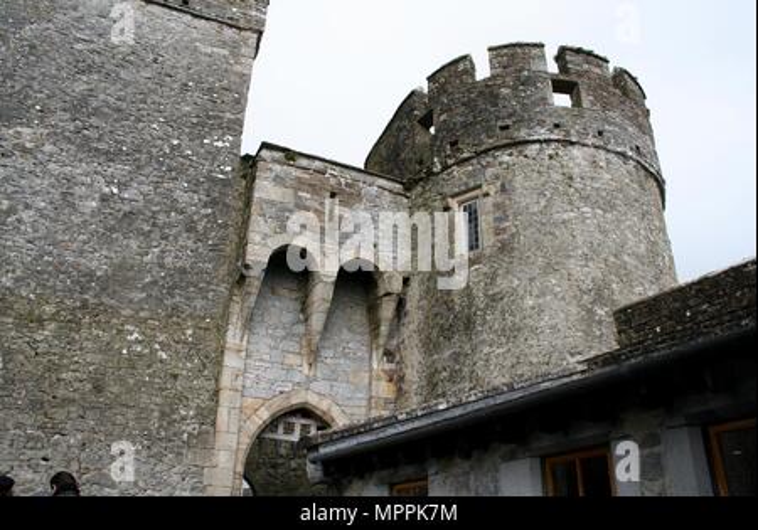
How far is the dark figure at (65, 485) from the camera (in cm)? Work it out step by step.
Edge pixels: (49, 483), (78, 483)
Real span ~ 20.3 cm
Span in pixels = 78 - 49 = 29 px
Focal length ~ 650 px
Depth = focal length * real span / span in pixels = 650 * 20.3 / 29 = 455.0 cm
